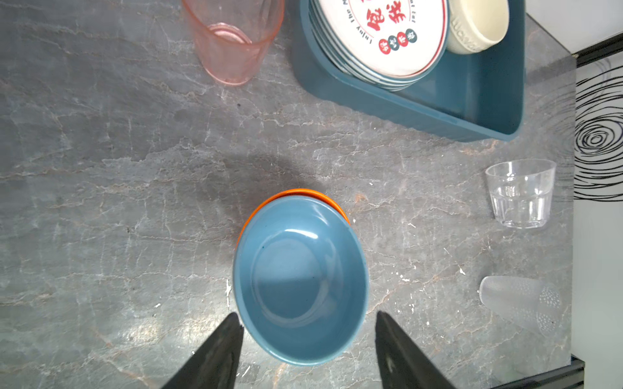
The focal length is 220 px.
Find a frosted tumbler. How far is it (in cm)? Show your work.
Position in the image: (524, 300)
Edge pixels: (513, 322), (528, 278)
Span in pixels = sqrt((528 - 513)**2 + (322 - 278)**2) = 46 px
Actual span ~ 6.6 cm
Distance from the camera = focal length * actual span / span in pixels = 220 * 6.6 / 46 = 31.6 cm
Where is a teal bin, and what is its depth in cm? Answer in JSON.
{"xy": [464, 104], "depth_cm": 37.1}
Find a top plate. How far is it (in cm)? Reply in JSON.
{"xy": [392, 33], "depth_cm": 27.4}
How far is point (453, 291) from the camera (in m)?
0.352
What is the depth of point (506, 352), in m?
0.404
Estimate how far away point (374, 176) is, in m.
0.296
